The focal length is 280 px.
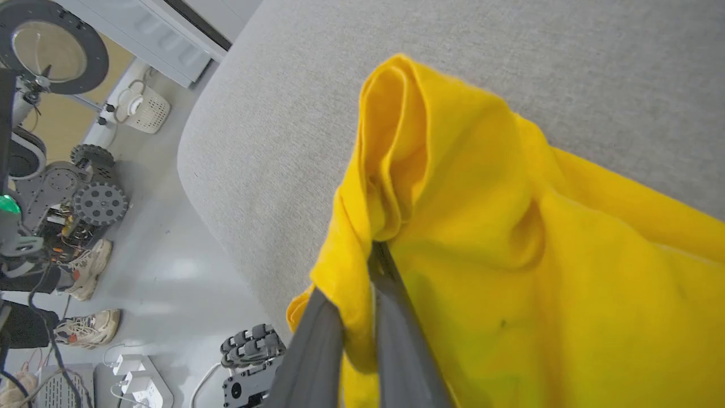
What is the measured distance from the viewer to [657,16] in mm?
133

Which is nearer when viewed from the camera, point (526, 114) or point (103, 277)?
point (526, 114)

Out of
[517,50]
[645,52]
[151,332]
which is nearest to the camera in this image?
[645,52]

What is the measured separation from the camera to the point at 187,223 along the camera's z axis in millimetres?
1038

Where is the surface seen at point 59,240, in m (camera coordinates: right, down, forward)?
(-1.429, 0.181, 1.265)

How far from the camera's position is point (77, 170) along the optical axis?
1.33m

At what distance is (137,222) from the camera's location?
1242mm

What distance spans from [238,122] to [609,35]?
31.2 cm

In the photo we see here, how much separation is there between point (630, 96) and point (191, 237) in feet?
3.77

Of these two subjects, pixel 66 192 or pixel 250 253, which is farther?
pixel 66 192

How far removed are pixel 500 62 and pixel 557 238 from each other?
115mm

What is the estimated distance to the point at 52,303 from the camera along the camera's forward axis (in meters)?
1.41

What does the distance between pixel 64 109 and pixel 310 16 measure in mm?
2362

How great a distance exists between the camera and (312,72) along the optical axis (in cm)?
25.5

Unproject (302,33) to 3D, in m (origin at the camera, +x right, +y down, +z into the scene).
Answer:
(-0.061, -0.177, 0.290)

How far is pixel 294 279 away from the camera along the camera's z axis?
20.9 cm

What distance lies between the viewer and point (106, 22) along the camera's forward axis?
1032 mm

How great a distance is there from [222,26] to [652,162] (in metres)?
1.06

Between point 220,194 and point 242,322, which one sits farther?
point 242,322

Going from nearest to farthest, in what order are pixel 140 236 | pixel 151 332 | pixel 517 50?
pixel 517 50
pixel 151 332
pixel 140 236

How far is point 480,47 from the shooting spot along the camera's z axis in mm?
178

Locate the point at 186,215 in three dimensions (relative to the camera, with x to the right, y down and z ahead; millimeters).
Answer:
(-664, 48, 1059)

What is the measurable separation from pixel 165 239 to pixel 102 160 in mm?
935
